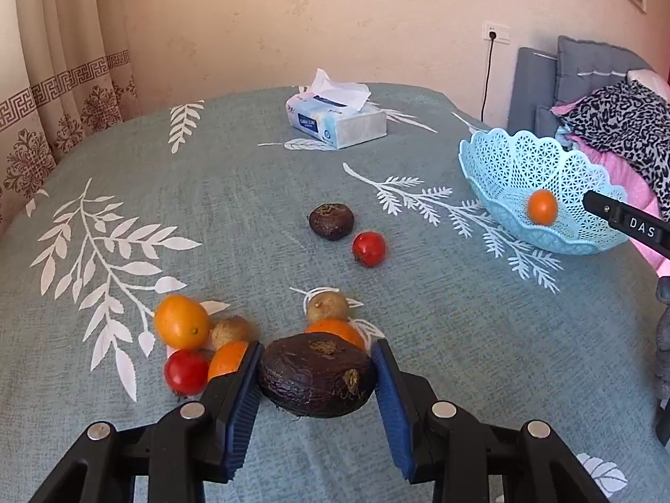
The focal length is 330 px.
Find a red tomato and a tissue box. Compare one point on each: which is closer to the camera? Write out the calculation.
Red tomato: at (368, 247), depth ≈ 25.3 cm
Tissue box: at (336, 120), depth ≈ 38.2 cm
Comparison: 25.3 < 38.2
Closer: red tomato
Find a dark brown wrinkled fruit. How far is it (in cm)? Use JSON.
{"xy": [315, 373], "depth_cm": 9.8}
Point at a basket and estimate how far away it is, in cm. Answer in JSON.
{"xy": [505, 164], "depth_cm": 34.6}
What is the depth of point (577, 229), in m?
0.282
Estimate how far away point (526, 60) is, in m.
1.103
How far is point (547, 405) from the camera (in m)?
0.161
